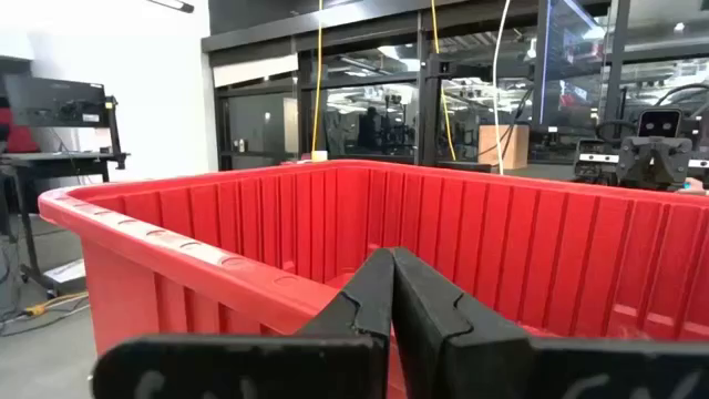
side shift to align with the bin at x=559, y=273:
Right by 248 mm.
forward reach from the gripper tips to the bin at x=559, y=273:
303 mm.
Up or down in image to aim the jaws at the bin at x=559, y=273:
Down.
